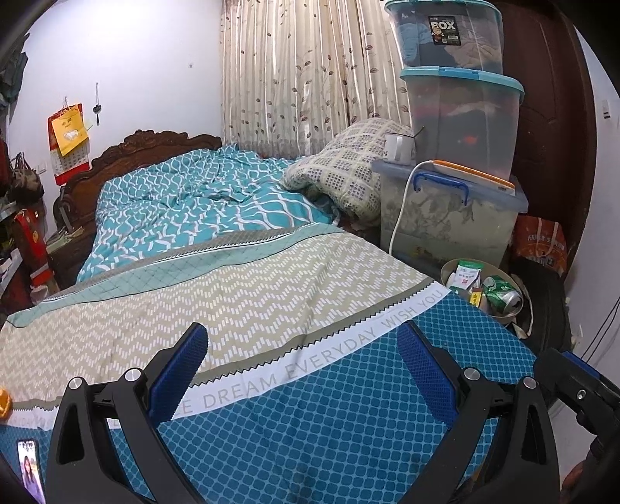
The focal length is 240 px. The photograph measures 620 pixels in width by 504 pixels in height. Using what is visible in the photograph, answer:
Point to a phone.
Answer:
(29, 471)

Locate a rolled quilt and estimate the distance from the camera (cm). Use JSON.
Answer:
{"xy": [345, 175], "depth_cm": 73.1}

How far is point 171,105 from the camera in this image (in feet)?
5.462

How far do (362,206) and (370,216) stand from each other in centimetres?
5.0

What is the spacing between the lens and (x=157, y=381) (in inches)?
2.49

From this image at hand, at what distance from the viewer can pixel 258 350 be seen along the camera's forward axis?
1.014ft

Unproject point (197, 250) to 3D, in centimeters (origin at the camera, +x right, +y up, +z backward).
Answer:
(-27.3, 2.6, -56.3)

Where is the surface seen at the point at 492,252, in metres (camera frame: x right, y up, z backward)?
(0.503, 0.021, -0.492)

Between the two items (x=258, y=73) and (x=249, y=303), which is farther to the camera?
(x=258, y=73)

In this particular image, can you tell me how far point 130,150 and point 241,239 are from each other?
6.197 ft

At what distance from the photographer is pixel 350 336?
32.4 centimetres

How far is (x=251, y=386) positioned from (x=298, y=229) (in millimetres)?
478

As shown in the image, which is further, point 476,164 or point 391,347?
point 476,164

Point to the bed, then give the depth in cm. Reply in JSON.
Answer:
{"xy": [240, 279], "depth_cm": 48.0}

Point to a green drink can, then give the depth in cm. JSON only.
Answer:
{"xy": [502, 297], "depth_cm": 34.3}

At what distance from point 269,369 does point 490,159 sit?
689 millimetres

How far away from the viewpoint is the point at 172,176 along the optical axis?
158.2 centimetres

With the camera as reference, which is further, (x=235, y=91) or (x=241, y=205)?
(x=235, y=91)

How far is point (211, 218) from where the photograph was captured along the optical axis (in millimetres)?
881

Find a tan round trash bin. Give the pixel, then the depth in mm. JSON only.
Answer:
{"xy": [450, 271], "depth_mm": 503}

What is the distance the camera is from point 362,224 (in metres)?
0.799

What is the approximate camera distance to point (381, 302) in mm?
384
